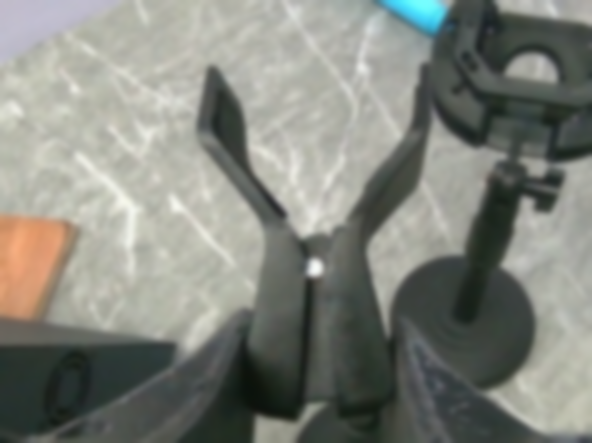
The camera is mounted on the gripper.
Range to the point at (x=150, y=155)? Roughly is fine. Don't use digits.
Fifty-six centimetres.

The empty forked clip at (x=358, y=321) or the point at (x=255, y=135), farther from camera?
The point at (x=255, y=135).

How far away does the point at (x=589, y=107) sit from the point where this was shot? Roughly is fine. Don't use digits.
Twenty-six centimetres.

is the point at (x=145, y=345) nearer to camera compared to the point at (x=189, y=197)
Yep.

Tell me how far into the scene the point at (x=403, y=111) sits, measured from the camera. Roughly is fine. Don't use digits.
Fifty-five centimetres.

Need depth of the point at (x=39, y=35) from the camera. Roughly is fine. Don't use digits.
Sixty-six centimetres.

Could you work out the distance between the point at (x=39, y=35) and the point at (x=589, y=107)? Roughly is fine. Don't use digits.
Fifty-nine centimetres.

